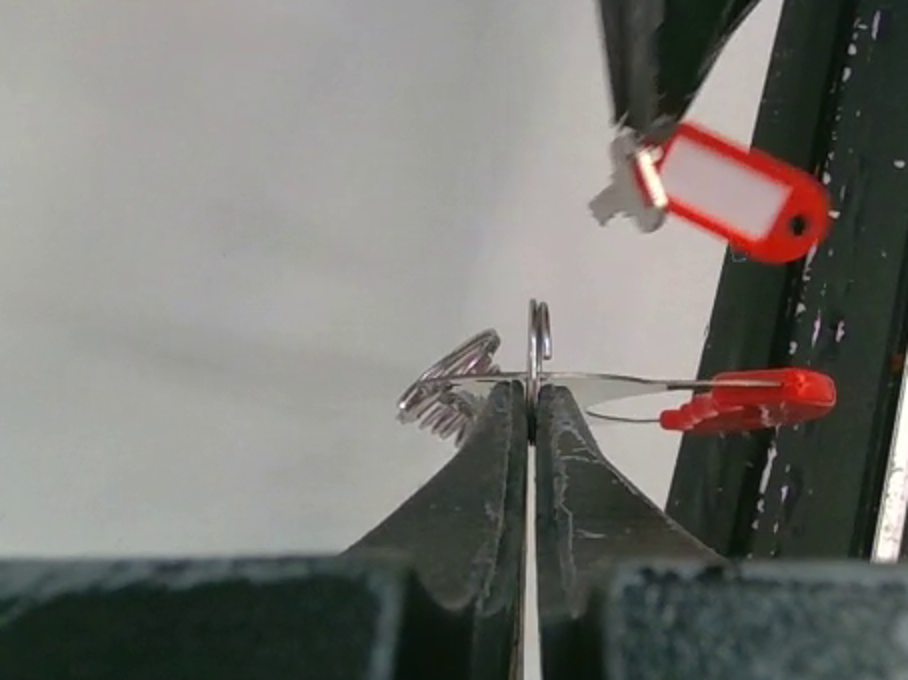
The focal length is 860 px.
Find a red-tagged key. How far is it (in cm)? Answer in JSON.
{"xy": [753, 199], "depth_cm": 20.5}
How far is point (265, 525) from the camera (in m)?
0.379
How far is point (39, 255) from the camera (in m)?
0.425
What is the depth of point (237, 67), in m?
0.440
